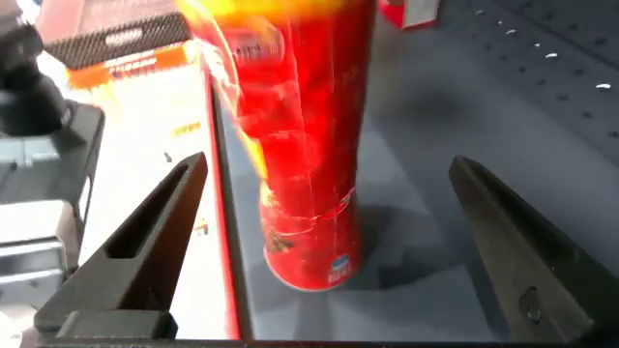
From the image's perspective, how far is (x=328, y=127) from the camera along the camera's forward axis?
11.1 centimetres

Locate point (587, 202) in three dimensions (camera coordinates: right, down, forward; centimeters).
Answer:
(20.8, 2.4, 23.0)

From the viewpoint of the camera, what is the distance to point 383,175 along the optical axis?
26.2cm

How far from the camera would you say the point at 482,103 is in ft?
0.999

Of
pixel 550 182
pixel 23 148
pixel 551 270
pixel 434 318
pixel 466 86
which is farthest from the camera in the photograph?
pixel 23 148

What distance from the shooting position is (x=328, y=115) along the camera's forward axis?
0.107 meters

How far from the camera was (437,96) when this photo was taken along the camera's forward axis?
0.317 meters

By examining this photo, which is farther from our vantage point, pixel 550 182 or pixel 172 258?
pixel 550 182

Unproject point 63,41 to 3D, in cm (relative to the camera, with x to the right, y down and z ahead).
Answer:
(-51.7, -27.4, 67.2)

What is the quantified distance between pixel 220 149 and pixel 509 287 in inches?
9.99

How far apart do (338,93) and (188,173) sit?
56 millimetres

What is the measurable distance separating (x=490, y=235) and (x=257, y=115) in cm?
8.3

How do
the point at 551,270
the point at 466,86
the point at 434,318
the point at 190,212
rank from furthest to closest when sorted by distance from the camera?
the point at 466,86
the point at 434,318
the point at 190,212
the point at 551,270

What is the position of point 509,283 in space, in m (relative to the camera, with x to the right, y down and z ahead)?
(0.056, 0.032, 0.087)

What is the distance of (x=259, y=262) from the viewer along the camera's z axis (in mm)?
223

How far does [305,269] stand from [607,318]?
138mm

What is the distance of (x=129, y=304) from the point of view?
0.224ft

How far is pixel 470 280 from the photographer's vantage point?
20.5cm

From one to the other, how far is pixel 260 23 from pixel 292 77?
0.058 feet

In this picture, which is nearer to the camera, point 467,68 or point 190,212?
point 190,212

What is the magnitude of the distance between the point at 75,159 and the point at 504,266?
20.54 inches

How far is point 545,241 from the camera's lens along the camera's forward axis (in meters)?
0.081

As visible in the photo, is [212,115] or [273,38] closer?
[273,38]
